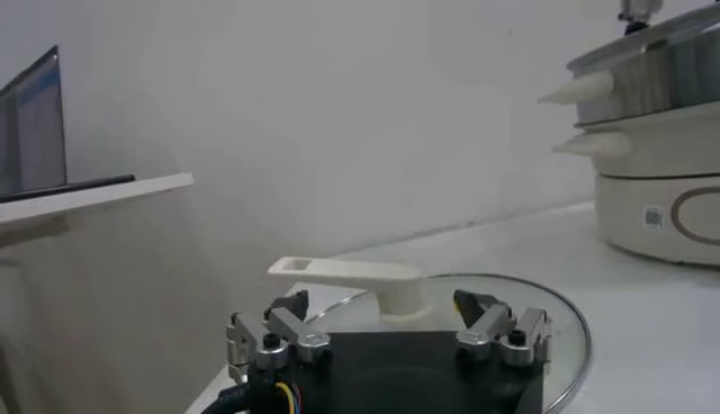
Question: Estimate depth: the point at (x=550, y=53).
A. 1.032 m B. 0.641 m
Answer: B

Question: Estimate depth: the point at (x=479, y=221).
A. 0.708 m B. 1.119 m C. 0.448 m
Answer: A

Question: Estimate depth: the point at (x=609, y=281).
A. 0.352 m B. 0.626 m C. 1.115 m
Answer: A

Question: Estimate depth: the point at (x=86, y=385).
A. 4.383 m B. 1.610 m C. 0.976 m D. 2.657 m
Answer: C

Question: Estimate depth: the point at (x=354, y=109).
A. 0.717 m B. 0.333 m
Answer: A

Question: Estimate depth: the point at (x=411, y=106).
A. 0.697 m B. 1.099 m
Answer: A

